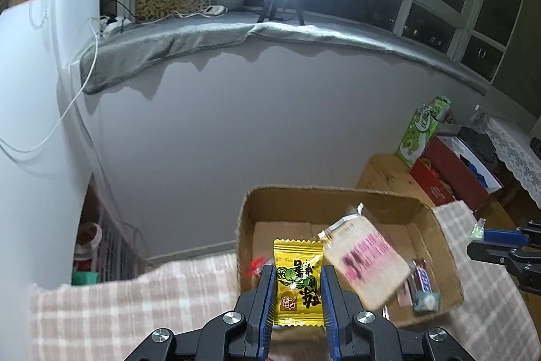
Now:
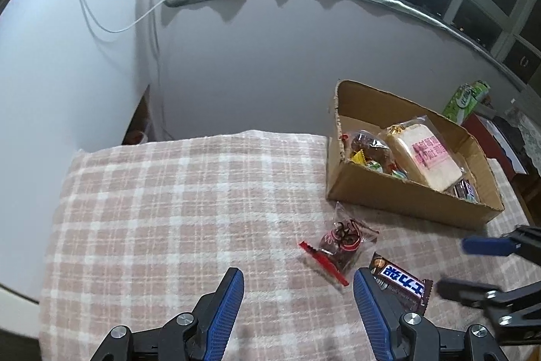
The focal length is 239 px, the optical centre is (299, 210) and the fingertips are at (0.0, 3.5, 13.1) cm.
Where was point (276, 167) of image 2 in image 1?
[194, 312]
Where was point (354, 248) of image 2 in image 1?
out of view
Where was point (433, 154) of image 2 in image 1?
[370, 261]
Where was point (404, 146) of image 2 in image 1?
[333, 262]
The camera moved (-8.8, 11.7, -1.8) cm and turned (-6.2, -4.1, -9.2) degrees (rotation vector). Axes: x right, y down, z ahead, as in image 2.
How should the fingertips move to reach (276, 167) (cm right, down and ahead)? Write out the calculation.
Same point in image 1: (194, 312)
Lens distortion: too large to triangulate
Estimated depth ≈ 26.6 cm
Right of the camera = (x - centre x) × depth / focal length = (276 - 299) × 26.6 / 239 = -2.6 cm
Down from the camera = (y - centre y) × depth / focal length = (167 - 210) × 26.6 / 239 = -4.8 cm
From the fingertips = (right, down, depth) - fingertips = (-2.6, -4.8, 26.6) - (0.0, 3.5, 13.1) = (-2.6, -8.3, 13.5) cm
Is that point where the fingertips would close? no
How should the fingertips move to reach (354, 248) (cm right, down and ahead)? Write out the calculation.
Same point in image 1: out of view, so can't triangulate
Estimated depth ≈ 20.3 cm
Right of the camera = (x - centre x) × depth / focal length = (354 - 299) × 20.3 / 239 = 4.7 cm
Down from the camera = (y - centre y) × depth / focal length = (248 - 210) × 20.3 / 239 = 3.2 cm
From the fingertips = (right, down, depth) - fingertips = (4.7, 3.2, 20.3) - (0.0, 3.5, 13.1) = (4.7, -0.3, 7.2) cm
Is that point where the fingertips would close? no
